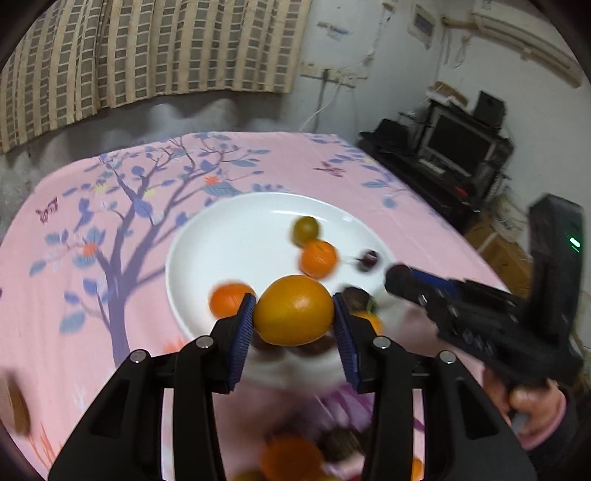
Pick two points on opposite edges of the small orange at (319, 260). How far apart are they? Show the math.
Actual size ≈ 3.9 cm
Edge pixels: (302, 251), (334, 268)
Apparent size = sqrt((334 - 302)^2 + (268 - 251)^2) = 36 px
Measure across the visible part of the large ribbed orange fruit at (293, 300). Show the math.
Actual size ≈ 3.6 cm
Edge pixels: (293, 275), (293, 346)
Apparent size = 346 - 275 = 71 px
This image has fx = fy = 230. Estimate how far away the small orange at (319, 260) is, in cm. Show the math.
Depth = focal length * actual size / apparent size = 230 * 3.9 / 36 = 24.9 cm
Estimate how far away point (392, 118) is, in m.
1.19
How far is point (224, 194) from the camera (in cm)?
34.4
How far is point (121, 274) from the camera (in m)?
0.21
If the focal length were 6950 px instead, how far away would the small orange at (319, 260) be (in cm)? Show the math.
Depth = focal length * actual size / apparent size = 6950 * 3.9 / 36 = 752.9 cm
